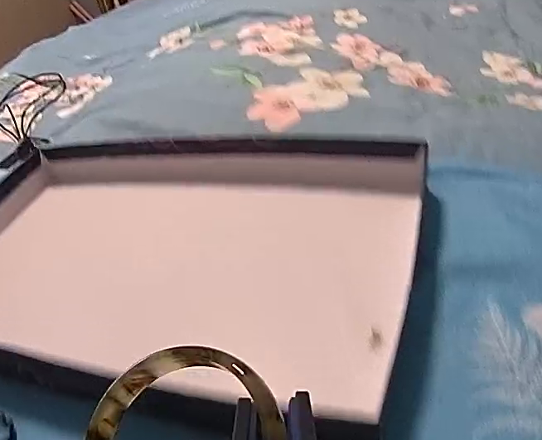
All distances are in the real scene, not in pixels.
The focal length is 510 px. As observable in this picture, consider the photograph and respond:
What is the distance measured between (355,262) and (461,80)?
1.633 ft

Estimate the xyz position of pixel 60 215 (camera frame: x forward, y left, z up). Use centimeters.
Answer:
(34.4, 15.1, 0.6)

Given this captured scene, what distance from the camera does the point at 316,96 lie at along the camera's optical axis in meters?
0.56

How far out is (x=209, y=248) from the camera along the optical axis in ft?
0.93

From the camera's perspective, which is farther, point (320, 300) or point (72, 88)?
point (72, 88)

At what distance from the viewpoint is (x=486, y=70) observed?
27.95 inches

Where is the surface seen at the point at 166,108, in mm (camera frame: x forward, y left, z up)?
(593, 123, 136)

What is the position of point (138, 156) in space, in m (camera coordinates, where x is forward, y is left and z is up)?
(0.354, 0.094, 0.047)

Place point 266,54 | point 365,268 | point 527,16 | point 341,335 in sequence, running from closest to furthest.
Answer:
point 341,335 → point 365,268 → point 266,54 → point 527,16

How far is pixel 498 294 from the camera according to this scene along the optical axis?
219mm

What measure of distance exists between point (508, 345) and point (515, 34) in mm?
840

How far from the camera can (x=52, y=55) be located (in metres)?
1.19

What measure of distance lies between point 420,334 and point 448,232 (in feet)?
0.23

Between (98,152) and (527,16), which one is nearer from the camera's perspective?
(98,152)

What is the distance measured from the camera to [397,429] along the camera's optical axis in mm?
175

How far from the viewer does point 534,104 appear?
562 mm

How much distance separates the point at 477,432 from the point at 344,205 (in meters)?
0.16

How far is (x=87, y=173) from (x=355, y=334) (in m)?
0.25

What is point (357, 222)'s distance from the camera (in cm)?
28.0

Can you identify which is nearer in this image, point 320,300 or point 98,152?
point 320,300

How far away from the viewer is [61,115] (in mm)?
850

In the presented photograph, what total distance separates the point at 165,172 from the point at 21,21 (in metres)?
2.65

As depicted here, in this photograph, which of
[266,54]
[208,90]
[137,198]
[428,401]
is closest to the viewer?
[428,401]
